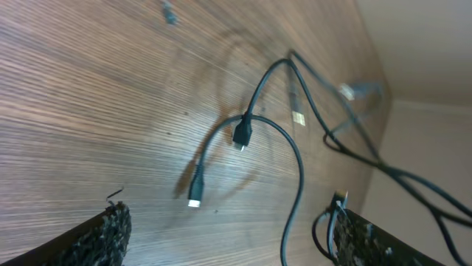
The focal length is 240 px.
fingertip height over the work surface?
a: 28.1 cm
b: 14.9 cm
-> b
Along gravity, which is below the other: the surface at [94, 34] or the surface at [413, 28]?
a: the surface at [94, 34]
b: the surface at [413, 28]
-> a
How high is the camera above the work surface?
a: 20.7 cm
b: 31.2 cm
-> a
